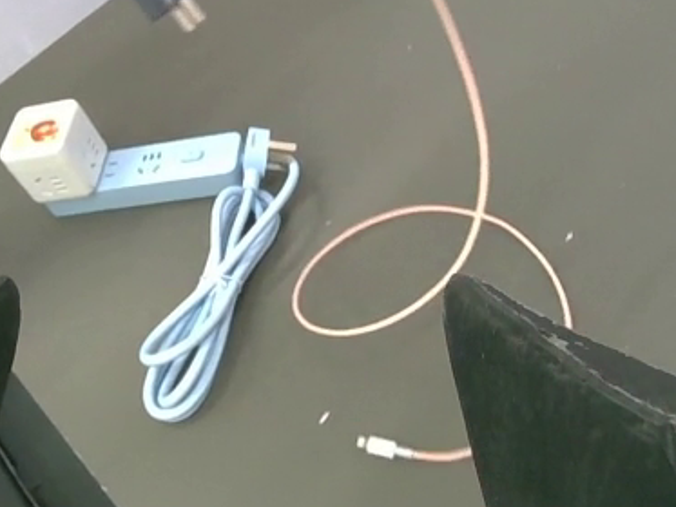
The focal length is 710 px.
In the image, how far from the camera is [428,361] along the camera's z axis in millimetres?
427

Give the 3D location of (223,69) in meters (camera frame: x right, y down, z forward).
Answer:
(-0.105, -0.170, 0.638)

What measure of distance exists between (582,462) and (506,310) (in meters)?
0.03

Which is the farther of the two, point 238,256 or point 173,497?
point 238,256

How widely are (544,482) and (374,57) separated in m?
0.53

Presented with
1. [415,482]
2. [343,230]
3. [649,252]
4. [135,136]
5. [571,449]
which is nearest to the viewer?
[571,449]

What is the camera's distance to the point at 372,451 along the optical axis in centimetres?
40.2

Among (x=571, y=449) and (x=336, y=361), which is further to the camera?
(x=336, y=361)

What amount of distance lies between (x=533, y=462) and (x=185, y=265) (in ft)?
1.39

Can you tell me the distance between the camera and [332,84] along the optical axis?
59.0 centimetres

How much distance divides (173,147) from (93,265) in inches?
4.37

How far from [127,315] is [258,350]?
107 mm

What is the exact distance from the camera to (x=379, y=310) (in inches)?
17.86

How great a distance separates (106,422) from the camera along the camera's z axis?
0.45 metres

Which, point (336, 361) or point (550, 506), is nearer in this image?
point (550, 506)

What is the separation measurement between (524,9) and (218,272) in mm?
341

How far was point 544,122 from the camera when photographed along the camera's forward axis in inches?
20.23

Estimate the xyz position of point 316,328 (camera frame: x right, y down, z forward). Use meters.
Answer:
(-0.015, 0.047, 0.454)

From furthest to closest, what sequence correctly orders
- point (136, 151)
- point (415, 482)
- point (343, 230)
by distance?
point (136, 151), point (343, 230), point (415, 482)

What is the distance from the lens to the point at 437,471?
389mm

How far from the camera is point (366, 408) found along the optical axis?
0.42 meters

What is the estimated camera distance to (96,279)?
521 mm

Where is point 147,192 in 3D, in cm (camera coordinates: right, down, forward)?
(-14.8, -4.7, 53.7)
